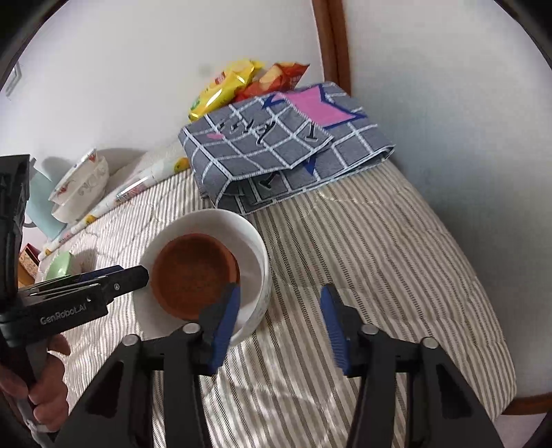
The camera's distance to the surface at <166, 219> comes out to 27.3cm.
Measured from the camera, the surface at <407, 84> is 25.5cm away.
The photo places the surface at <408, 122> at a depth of 30.6cm.
